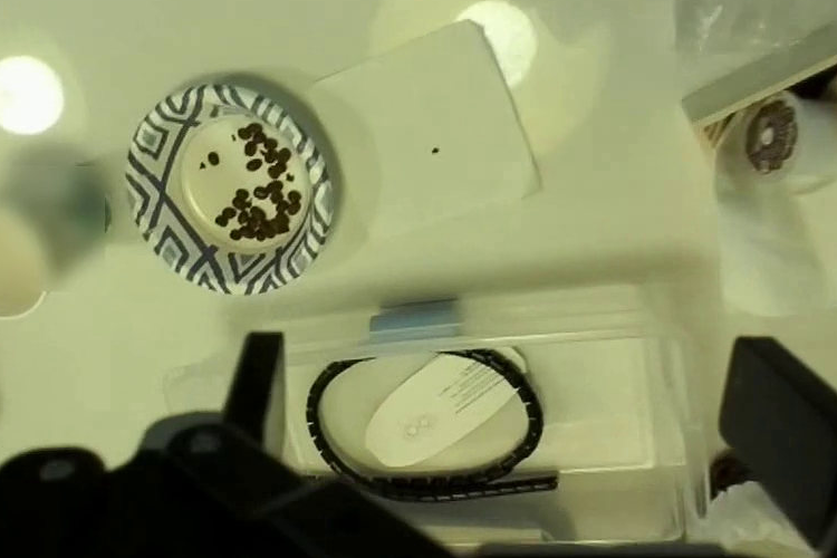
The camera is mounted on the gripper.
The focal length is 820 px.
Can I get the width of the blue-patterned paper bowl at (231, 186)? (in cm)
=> 14.8
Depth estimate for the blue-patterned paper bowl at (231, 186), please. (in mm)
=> 597
